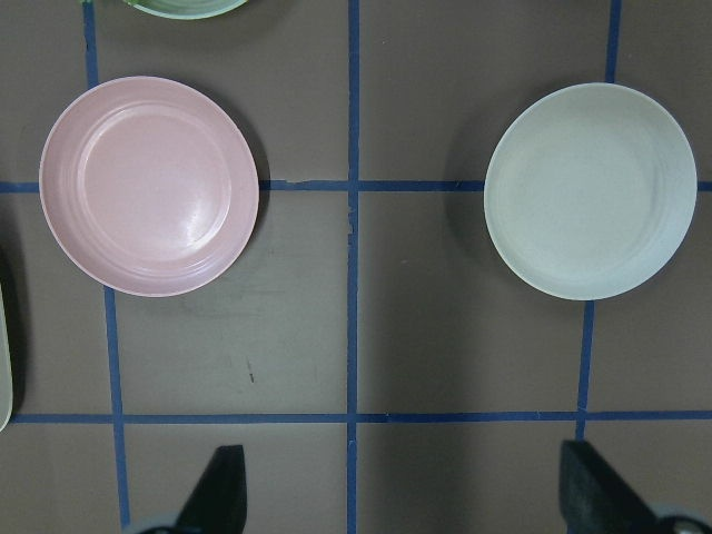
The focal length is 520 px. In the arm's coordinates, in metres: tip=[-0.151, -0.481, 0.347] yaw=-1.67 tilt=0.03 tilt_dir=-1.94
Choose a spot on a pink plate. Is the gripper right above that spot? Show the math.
Pink plate: at (149, 191)
Where the gripper would land: (364, 283)
Gap right in the picture: about -0.205 m
Gap up in the picture: about 0.096 m
Picture right, in the arm's axes = (cos(yaw), sin(yaw)) = (cos(-1.67), sin(-1.67)) = (-0.099, -0.995)
Picture up, in the arm's axes = (-sin(yaw), cos(yaw)) = (0.995, -0.099)
Move = gap right * picture right + gap up * picture up = -0.205 * (-0.099, -0.995) + 0.096 * (0.995, -0.099) = (0.116, 0.194) m
New position = tip + move = (-0.151, -0.481) + (0.116, 0.194) = (-0.035, -0.287) m
Distance to move = sqrt(0.116^2 + 0.194^2) = 0.226 m
Lined up (within 0.02 m)? 0.226 >= 0.02, so no
